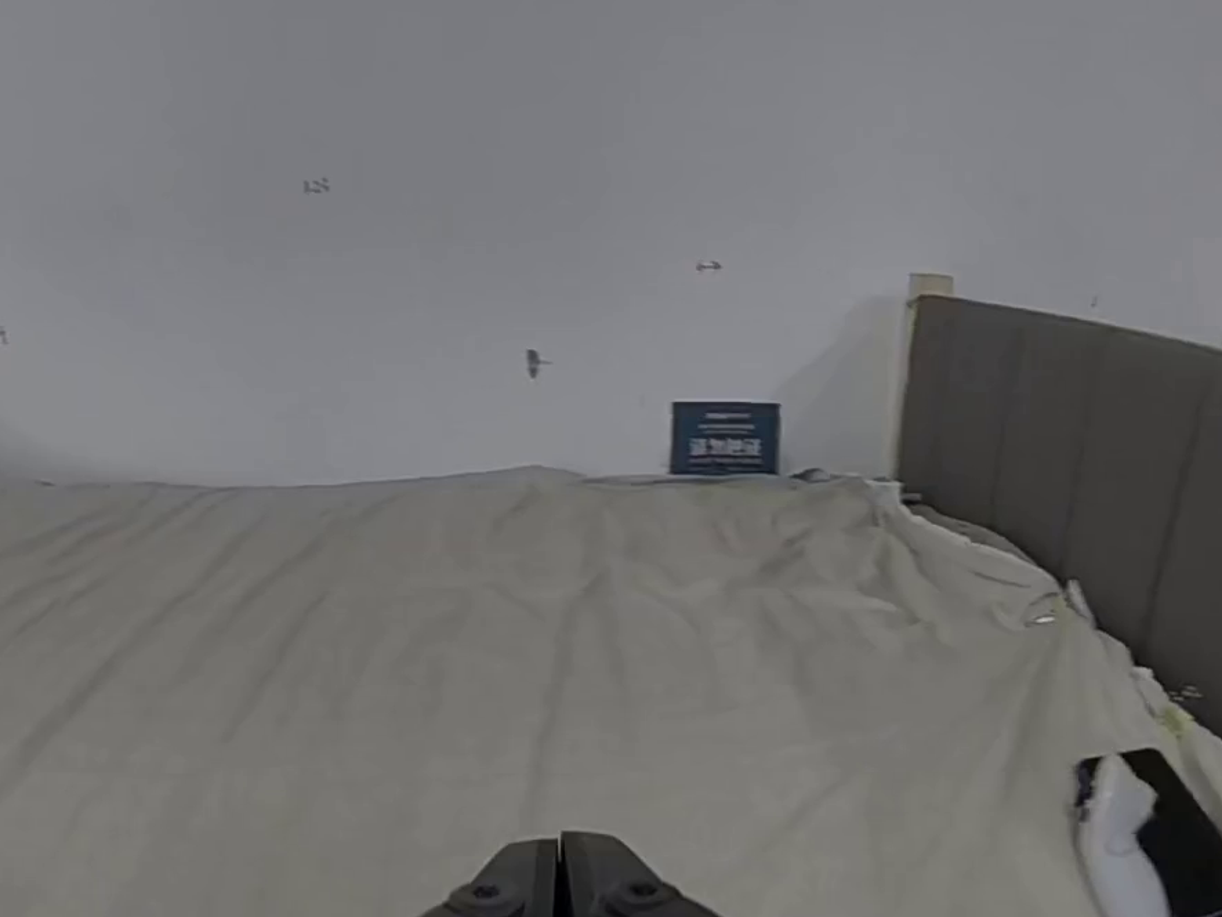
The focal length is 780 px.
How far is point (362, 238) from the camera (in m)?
1.142
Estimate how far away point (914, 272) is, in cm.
118.2
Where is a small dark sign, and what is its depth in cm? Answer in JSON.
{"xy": [717, 432], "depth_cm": 125.6}
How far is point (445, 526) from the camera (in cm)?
98.6
